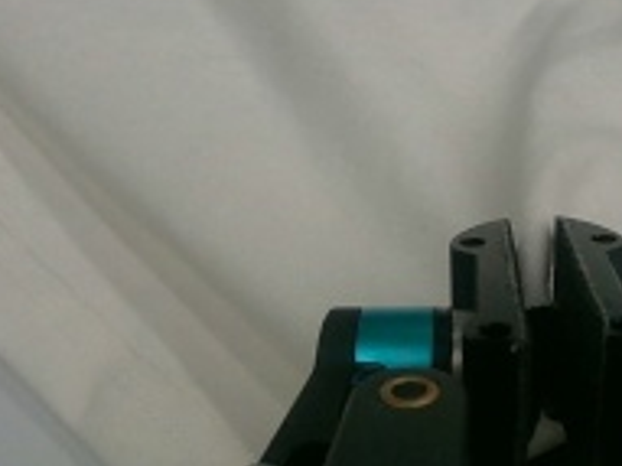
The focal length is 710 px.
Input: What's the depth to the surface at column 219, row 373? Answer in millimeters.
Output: 147 mm
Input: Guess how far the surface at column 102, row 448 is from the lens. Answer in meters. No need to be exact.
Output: 0.14 m
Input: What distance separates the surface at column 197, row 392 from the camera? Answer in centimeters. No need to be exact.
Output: 15 cm
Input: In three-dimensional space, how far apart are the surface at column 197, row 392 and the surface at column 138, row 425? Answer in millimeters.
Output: 12 mm
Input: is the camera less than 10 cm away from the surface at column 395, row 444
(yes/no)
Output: yes
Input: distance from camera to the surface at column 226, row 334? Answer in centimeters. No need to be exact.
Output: 15 cm
